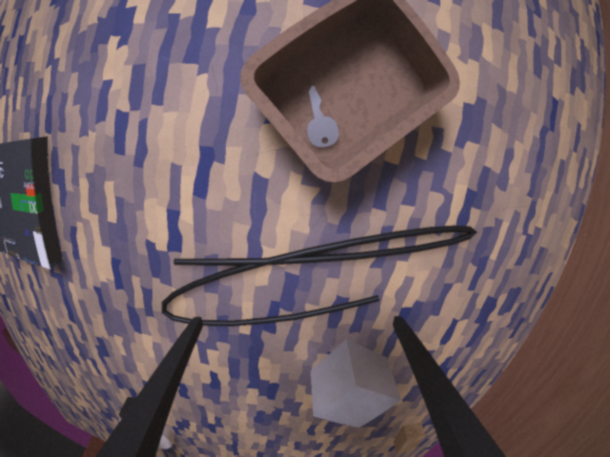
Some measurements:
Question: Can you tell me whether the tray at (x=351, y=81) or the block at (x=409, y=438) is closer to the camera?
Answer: That's the tray.

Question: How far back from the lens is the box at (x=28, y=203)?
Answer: Close to 14.0 centimetres.

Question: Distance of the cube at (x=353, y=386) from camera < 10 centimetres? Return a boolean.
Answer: false

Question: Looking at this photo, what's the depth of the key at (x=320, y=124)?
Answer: It's roughly 14.8 centimetres from the lens.

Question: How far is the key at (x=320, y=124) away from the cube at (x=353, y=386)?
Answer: That's roughly 17.7 centimetres.

